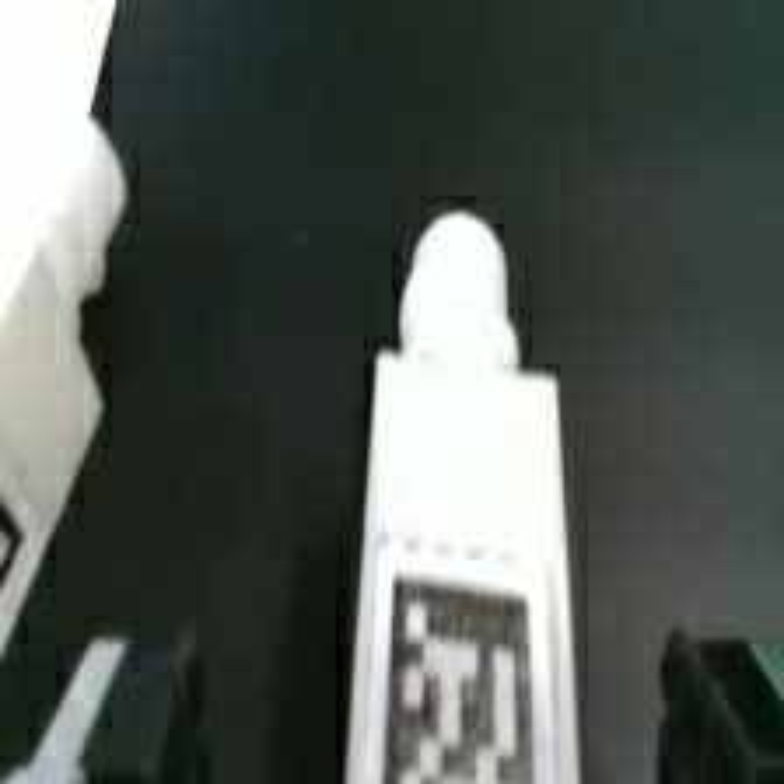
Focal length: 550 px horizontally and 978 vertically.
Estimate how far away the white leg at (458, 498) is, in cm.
8.1
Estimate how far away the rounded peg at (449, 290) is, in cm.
10.9
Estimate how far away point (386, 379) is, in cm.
9.0
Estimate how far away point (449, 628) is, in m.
0.076
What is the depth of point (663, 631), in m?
0.110
